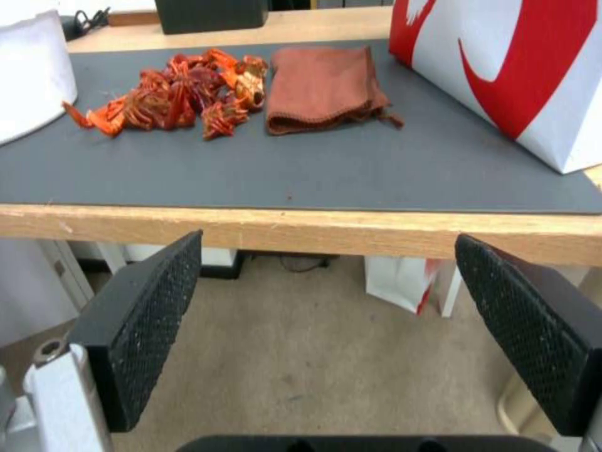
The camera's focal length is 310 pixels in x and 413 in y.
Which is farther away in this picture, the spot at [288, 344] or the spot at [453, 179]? spot at [288, 344]
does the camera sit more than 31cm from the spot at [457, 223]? No.
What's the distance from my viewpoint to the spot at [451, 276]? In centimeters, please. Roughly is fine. 106
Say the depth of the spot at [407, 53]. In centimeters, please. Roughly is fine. 42
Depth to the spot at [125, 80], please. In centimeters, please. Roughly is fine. 49
